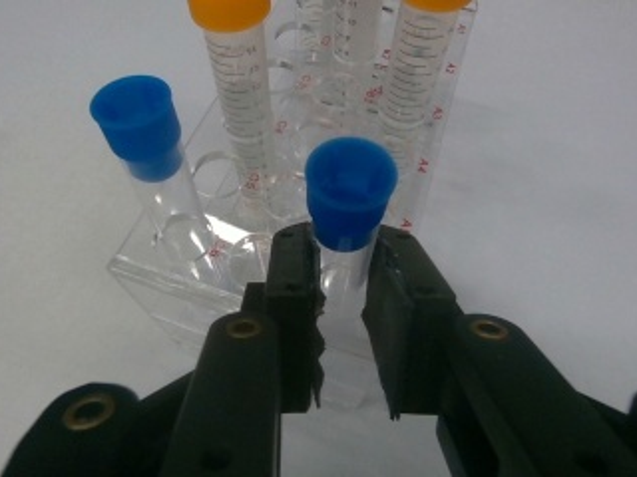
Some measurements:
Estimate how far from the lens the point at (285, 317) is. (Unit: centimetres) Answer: around 7.6 cm
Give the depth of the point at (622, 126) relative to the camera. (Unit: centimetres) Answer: around 24.5 cm
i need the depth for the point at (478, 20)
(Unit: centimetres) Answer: around 28.9 cm
